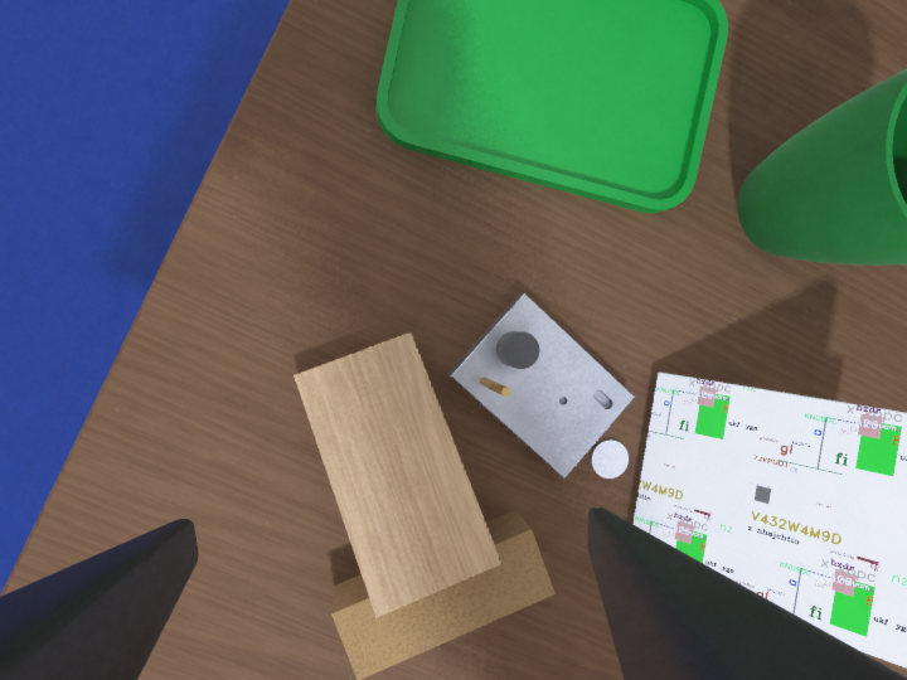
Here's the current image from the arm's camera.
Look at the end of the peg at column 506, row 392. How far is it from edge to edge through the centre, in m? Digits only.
0.004

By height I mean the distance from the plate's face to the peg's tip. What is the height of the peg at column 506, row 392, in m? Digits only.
0.048

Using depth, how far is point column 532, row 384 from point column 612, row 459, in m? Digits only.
0.063

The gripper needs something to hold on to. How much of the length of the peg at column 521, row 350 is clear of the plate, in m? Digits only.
0.016

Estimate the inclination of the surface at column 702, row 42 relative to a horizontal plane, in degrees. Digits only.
1

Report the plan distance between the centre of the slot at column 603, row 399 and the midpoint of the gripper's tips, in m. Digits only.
0.114

